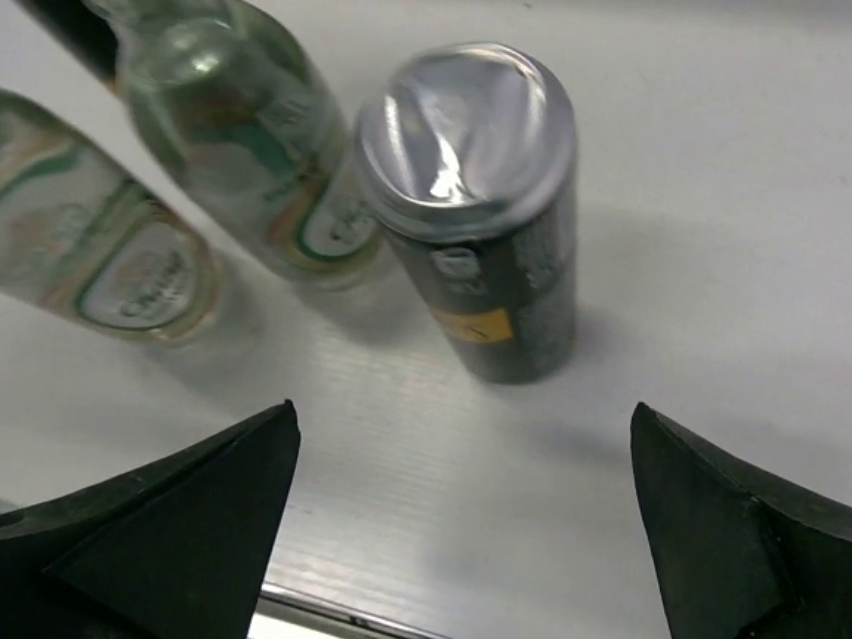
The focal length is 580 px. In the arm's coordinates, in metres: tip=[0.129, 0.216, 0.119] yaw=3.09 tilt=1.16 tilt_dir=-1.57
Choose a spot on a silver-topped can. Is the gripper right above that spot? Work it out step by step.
Silver-topped can: at (465, 144)
Spot straight below the gripper: (504, 464)
Error right in the image: about 0.006 m, ignoring height (the point only appears left of the landing spot because of the viewpoint)
Error up in the image: about 0.059 m
Image right, in the arm's axes = (cos(yaw), sin(yaw)) = (cos(3.09), sin(3.09)) = (-0.999, 0.052)
Image up, in the arm's axes = (-sin(yaw), cos(yaw)) = (-0.052, -0.999)
Move = error right * image right + error up * image up = 0.006 * (-0.999, 0.052) + 0.059 * (-0.052, -0.999) = (-0.009, -0.059) m
New position = tip + move = (0.129, 0.216) + (-0.009, -0.059) = (0.120, 0.157) m
Distance to move = sqrt((-0.009)^2 + (-0.059)^2) = 0.060 m
Lined up (within 0.02 m)? 0.060 >= 0.02, so no
